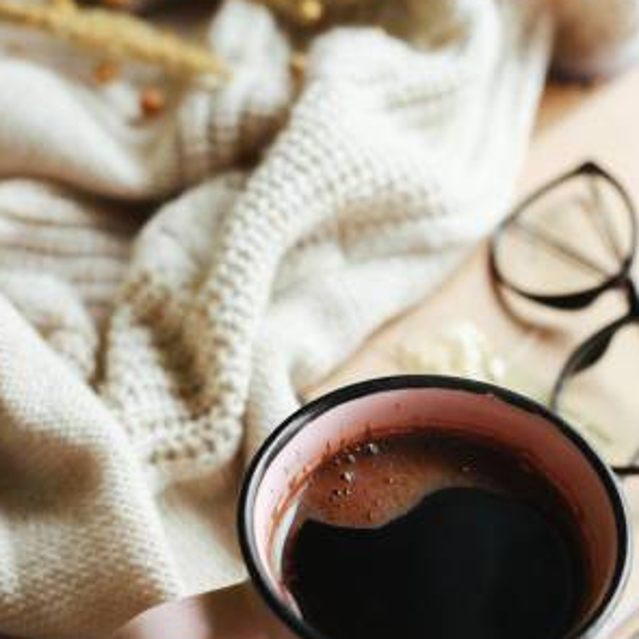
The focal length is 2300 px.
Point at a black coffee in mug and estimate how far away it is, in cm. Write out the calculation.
Pixel: (436, 555)
Endpoints: (287, 523), (590, 588)
Apparent span = √((590 - 287)² + (588 - 523)²) = 310 px
Actual span ≈ 7.4 cm
Depth = focal length · actual span / apparent span = 2300 · 7.4 / 310 = 54.9 cm
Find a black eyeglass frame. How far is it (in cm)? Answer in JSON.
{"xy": [609, 330], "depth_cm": 67.5}
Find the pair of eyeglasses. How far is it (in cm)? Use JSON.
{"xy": [629, 349], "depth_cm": 68.2}
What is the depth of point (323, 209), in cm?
65.4
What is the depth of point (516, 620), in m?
0.538
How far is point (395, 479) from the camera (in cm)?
56.5
